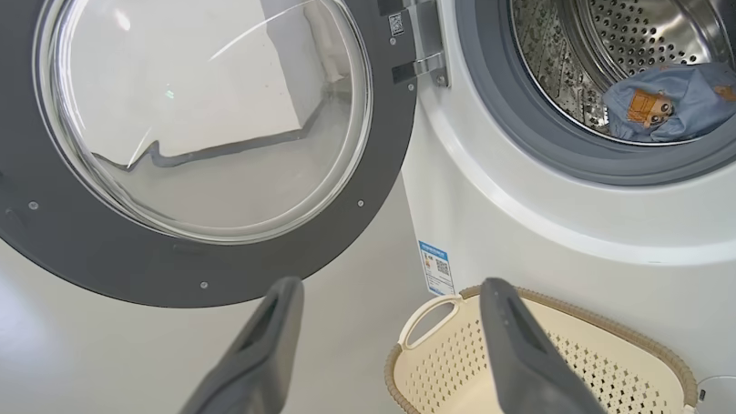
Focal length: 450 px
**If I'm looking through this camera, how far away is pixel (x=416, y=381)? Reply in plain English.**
Around 19.9 inches.

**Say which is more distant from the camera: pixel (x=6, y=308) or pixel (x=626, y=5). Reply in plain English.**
That's pixel (x=6, y=308).

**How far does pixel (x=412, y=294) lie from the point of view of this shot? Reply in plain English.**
30.2 inches.

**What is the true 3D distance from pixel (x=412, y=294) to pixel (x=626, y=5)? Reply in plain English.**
approx 20.9 inches

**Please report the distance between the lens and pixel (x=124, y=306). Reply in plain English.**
36.6 inches or so.

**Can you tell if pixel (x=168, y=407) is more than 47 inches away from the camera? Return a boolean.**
false

